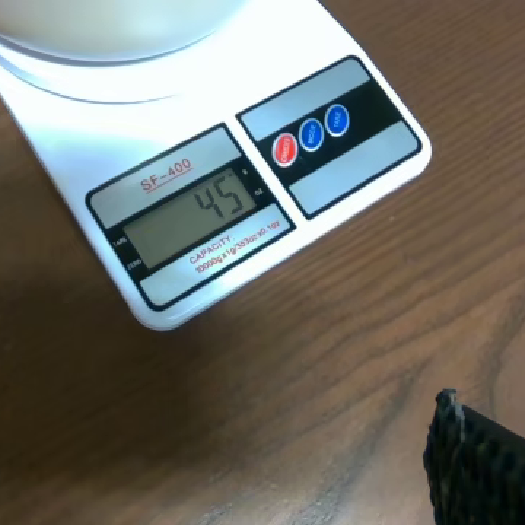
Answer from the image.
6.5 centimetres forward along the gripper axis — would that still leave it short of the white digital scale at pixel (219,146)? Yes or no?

yes

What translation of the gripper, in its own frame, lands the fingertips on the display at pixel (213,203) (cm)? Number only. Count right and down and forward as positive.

0, -1, 11

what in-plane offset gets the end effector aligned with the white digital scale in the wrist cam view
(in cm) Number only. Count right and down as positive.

0, -3

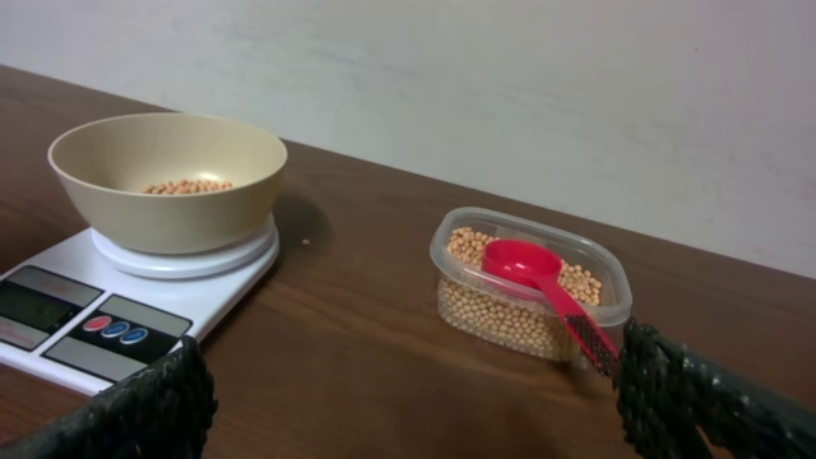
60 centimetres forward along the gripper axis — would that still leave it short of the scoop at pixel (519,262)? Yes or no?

no

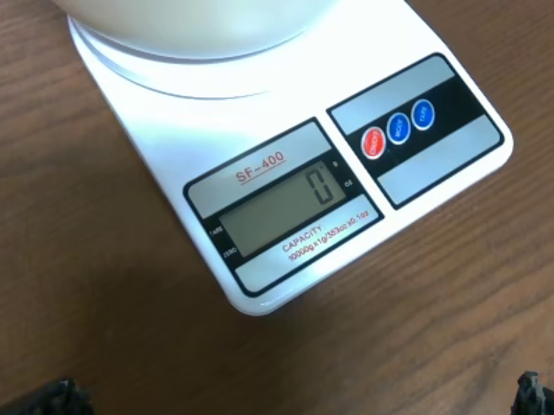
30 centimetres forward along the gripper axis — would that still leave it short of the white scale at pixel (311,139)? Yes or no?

no

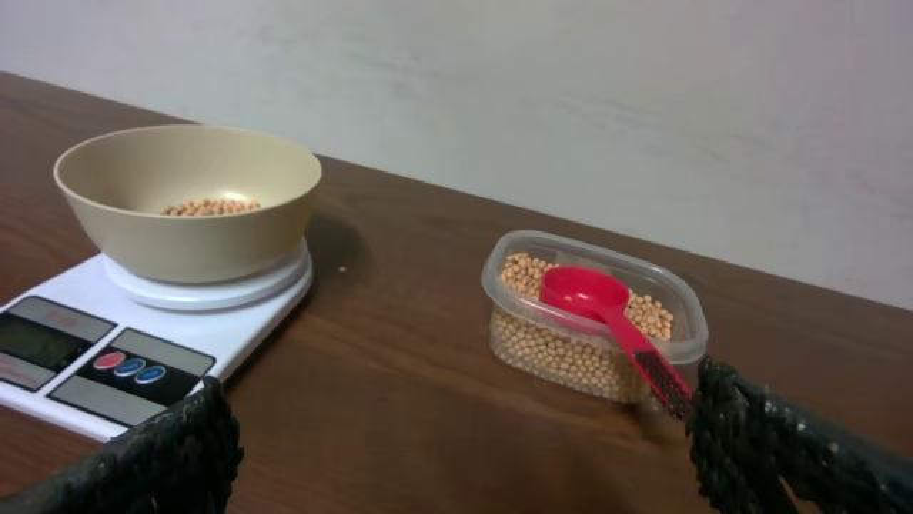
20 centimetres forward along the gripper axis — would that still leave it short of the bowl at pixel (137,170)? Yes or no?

yes

